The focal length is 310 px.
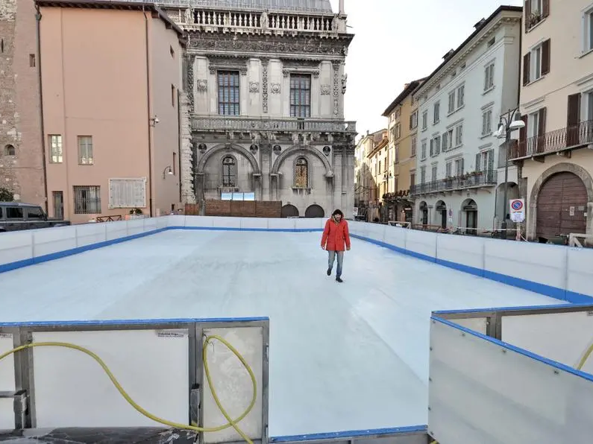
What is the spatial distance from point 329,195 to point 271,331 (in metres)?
29.8

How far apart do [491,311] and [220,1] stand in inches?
1619

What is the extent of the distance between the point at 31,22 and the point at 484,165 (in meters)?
35.9

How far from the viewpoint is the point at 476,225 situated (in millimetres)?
26601

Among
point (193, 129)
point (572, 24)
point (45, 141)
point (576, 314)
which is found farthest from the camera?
point (193, 129)

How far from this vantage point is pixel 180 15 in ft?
102

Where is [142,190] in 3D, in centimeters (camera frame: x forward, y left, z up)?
(2222, 1156, 238)

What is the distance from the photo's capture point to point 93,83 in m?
21.5

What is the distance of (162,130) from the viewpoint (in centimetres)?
2434

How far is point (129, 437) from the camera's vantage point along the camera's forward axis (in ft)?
6.99

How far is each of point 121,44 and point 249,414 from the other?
89.4 feet

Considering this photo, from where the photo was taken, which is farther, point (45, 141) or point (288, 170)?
point (288, 170)

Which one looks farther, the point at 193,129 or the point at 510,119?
the point at 193,129

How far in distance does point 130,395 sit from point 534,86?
84.9ft

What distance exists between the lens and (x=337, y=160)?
3379cm

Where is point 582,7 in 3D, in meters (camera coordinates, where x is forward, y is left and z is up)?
(16.78, -14.94, 11.27)

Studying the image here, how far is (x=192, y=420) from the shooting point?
226 centimetres

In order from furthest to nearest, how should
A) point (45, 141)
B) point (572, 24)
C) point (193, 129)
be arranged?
point (193, 129) > point (45, 141) > point (572, 24)

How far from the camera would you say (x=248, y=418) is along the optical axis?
2340 mm

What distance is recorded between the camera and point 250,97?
107 feet

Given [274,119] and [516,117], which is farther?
[274,119]

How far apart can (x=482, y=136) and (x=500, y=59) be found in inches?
219

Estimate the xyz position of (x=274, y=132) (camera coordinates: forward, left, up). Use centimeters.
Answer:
(3248, 246, 953)
